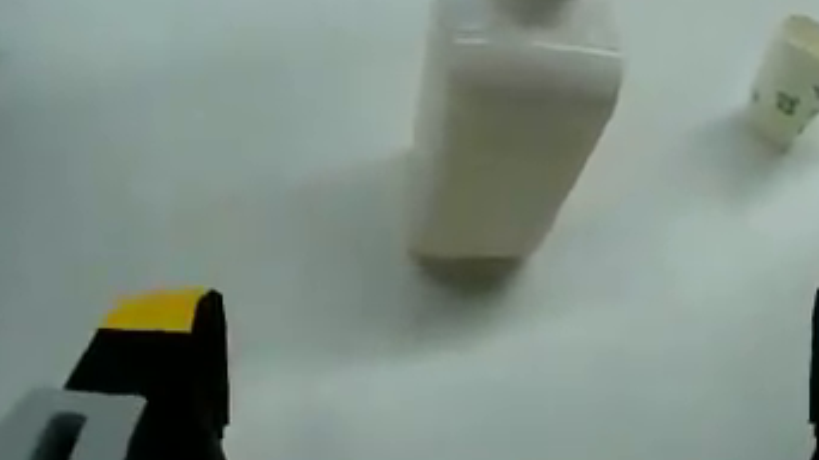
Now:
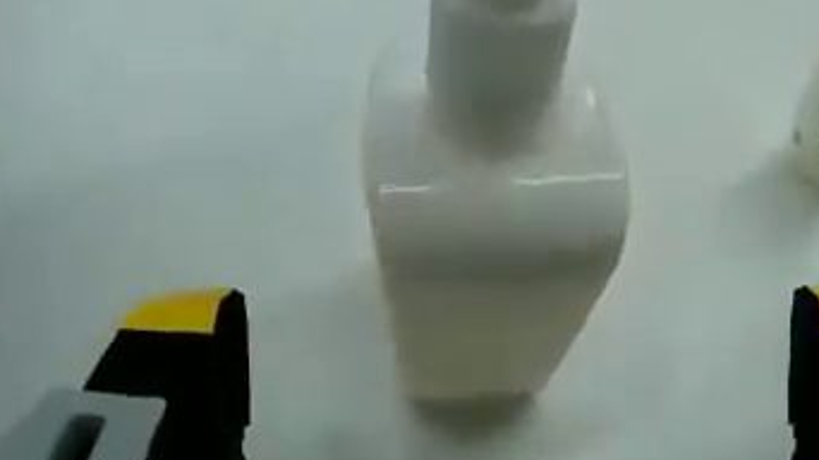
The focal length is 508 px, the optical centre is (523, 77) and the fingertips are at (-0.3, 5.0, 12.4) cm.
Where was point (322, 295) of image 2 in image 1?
[338, 178]
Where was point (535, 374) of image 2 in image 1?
[529, 235]
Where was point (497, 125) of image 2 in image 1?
[539, 3]
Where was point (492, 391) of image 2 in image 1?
[489, 254]
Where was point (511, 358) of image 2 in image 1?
[516, 206]
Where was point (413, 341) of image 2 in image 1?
[443, 178]
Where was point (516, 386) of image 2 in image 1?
[510, 249]
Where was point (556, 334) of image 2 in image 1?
[557, 183]
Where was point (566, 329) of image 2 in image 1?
[565, 179]
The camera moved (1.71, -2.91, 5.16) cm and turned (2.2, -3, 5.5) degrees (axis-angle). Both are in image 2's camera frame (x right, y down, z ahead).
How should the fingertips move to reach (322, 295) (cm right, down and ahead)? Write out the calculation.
Match in image 1: (338, 178)
Lens distortion: too large to triangulate
Depth by eye ≈ 20.7 cm
Right of the camera ≈ -9.3 cm
Down from the camera ≈ 10.1 cm
Offset = (right, down, depth) - fingertips = (-9.3, 10.1, 20.7) - (-0.3, 5.0, 12.4) = (-9.0, 5.1, 8.3) cm
Between the fingers? no
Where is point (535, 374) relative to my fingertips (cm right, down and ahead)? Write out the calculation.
Match in image 1: (529, 235)
Lens distortion: too large to triangulate
Depth by eye ≈ 16.2 cm
Right of the camera ≈ 0.4 cm
Down from the camera ≈ 10.8 cm
Offset = (right, down, depth) - fingertips = (0.4, 10.8, 16.2) - (-0.3, 5.0, 12.4) = (0.7, 5.8, 3.8) cm
Between the fingers? no
